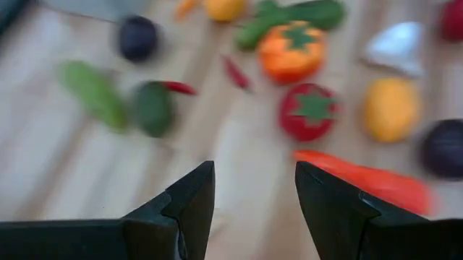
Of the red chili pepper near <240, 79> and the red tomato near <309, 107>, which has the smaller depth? the red tomato
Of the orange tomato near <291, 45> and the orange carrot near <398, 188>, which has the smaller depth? the orange carrot
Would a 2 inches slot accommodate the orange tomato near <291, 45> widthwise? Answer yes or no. no
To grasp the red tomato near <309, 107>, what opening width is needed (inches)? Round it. ~2 inches
